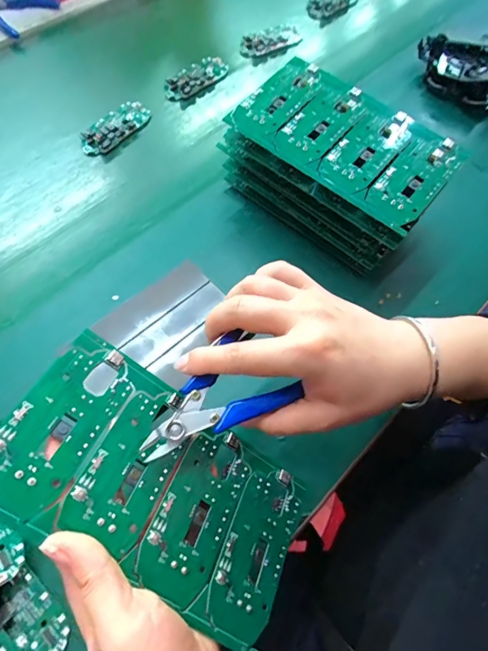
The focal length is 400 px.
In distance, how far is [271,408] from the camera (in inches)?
9.52

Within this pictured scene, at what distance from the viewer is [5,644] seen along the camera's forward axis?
26.1cm

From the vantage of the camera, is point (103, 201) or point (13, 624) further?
point (103, 201)

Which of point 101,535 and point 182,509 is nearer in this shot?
point 101,535

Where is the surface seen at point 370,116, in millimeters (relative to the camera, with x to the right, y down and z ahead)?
(111, -184, 349)

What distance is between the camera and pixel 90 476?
8.53 inches

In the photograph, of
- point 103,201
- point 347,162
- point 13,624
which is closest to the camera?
point 13,624

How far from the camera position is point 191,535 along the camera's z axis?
0.766 ft

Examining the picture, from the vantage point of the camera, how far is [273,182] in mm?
381

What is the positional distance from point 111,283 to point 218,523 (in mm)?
248

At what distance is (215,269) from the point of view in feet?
1.432

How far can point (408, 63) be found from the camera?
0.531 metres

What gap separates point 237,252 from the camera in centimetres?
44.1

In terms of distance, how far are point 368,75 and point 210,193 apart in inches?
13.38

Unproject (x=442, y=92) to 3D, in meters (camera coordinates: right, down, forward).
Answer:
(0.250, -0.292, 0.498)

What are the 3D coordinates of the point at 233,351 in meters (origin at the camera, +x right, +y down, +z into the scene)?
(-0.006, 0.015, 0.225)

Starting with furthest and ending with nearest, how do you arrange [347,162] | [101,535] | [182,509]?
[347,162]
[182,509]
[101,535]

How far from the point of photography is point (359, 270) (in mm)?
399

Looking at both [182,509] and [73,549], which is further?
[182,509]

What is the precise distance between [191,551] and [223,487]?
41 mm

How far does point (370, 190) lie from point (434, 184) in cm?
5.5

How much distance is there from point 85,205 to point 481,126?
1.666 ft

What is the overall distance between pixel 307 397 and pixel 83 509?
138 mm
